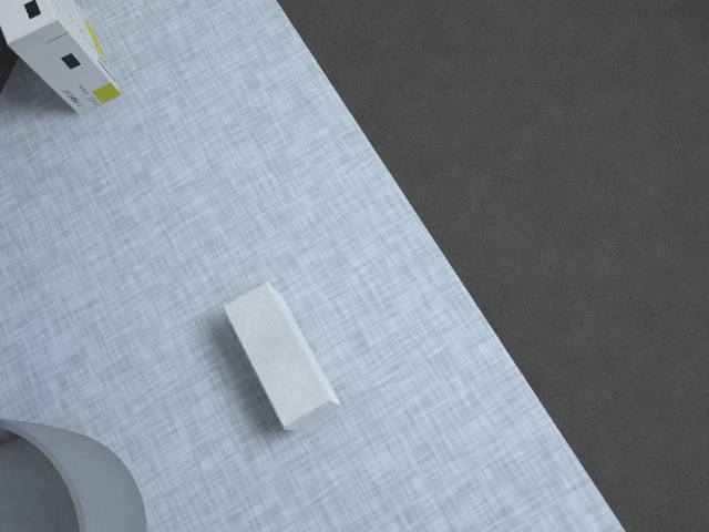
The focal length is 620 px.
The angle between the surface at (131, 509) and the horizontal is 84 degrees.
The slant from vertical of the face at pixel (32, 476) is 90 degrees.
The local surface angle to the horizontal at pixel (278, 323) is 0 degrees.
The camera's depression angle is 73 degrees.
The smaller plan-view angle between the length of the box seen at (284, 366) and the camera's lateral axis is 61 degrees.
